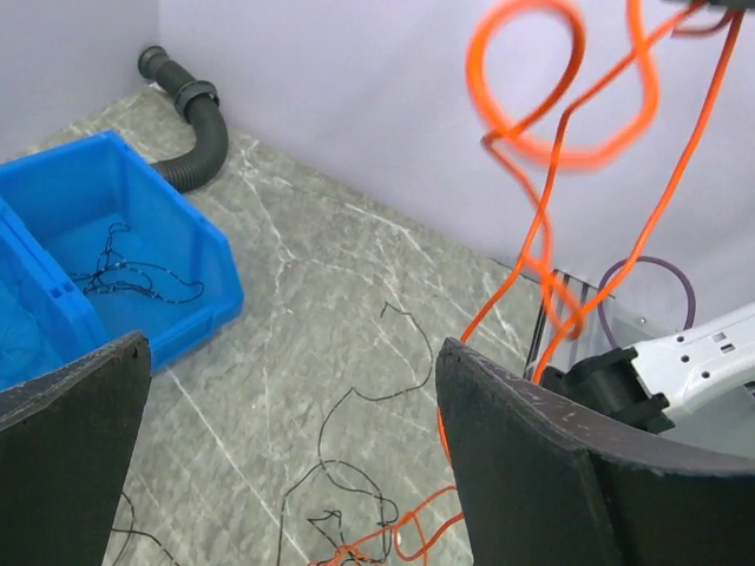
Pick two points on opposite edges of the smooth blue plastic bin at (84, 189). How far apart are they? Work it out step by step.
Real size ≈ 25.4 cm
Edges: (49, 149), (205, 339)
Apparent size = √((205 - 49)² + (339 - 149)²) = 246 px
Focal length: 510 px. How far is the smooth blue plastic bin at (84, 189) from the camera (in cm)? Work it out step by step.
Distance = focal length · real size / apparent size = 510 · 25.4 / 246 = 52.7 cm
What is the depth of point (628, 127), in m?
0.58
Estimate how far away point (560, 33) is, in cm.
55.5
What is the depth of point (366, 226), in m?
0.72
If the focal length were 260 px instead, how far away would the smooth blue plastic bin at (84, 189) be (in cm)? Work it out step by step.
Distance = focal length · real size / apparent size = 260 · 25.4 / 246 = 26.8 cm
